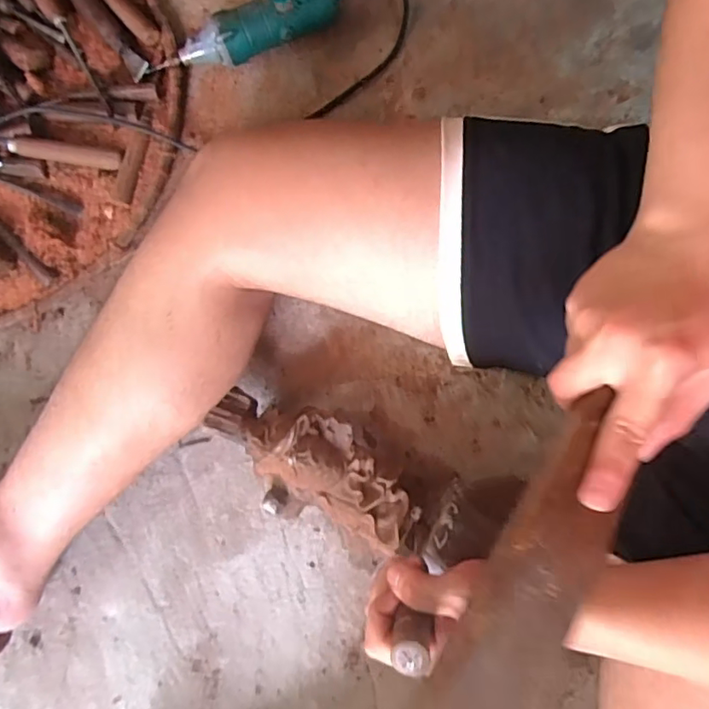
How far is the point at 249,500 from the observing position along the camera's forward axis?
56.1 cm

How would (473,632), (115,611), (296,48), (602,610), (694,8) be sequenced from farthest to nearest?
(296,48) → (115,611) → (602,610) → (694,8) → (473,632)

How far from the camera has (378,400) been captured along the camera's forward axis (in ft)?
1.908

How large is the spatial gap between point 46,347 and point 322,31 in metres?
0.457

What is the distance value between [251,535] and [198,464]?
90 mm

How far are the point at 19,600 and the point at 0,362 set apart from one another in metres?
0.242

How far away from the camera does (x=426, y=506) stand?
499 millimetres

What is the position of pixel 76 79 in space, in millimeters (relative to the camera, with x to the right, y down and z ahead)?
(-308, -304, 600)

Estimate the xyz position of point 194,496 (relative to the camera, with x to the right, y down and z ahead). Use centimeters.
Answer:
(-16.2, 14.5, 56.4)

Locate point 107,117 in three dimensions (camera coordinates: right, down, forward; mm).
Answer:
(-260, -250, 572)

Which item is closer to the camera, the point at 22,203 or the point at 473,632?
the point at 473,632

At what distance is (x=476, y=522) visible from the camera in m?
0.454

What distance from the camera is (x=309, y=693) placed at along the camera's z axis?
0.538m

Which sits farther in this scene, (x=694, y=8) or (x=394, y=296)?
(x=394, y=296)

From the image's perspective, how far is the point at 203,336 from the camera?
18.44 inches

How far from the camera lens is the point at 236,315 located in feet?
1.583

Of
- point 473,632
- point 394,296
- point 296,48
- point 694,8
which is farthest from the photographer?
point 296,48

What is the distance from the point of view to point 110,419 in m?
0.460

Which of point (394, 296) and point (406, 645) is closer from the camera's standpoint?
point (406, 645)

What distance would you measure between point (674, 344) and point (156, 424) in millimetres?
400

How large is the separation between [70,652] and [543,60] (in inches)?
31.76

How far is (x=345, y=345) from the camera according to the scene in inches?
23.18

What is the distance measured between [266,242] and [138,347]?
13.8cm
